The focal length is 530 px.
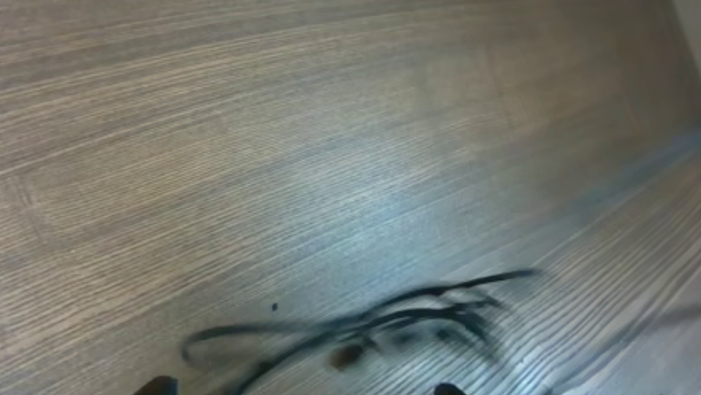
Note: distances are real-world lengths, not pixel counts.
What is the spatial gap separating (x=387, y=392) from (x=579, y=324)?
25.6 centimetres

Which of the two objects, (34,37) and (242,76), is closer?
(34,37)

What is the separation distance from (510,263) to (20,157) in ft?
1.359

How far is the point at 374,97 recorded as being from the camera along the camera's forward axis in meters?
0.452

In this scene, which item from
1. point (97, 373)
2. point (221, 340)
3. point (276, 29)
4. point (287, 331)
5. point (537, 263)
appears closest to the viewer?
point (97, 373)

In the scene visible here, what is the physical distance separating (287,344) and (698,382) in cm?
57.5

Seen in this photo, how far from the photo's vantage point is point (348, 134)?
0.428 m

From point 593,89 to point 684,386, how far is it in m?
0.371

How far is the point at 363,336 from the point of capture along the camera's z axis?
1.297 feet

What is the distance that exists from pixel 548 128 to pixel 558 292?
0.177 meters

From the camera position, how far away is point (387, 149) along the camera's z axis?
0.448 meters

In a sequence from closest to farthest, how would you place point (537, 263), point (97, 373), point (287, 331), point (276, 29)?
point (97, 373)
point (287, 331)
point (276, 29)
point (537, 263)

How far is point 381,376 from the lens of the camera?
39.7 cm

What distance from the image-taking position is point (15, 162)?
0.937ft

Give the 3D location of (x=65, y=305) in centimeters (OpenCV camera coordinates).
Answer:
(-16.4, 6.2, 28.5)

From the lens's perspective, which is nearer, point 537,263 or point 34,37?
point 34,37

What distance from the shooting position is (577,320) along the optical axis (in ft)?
1.798

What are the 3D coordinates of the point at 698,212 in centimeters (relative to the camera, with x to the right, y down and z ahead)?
(47.4, 2.1, 74.6)

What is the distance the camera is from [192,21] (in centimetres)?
36.9

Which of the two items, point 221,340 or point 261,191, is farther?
point 261,191

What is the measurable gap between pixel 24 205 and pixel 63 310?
6.4cm

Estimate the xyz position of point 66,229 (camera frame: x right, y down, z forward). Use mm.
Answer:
(-167, 19, 294)

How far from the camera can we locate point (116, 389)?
29.1 cm
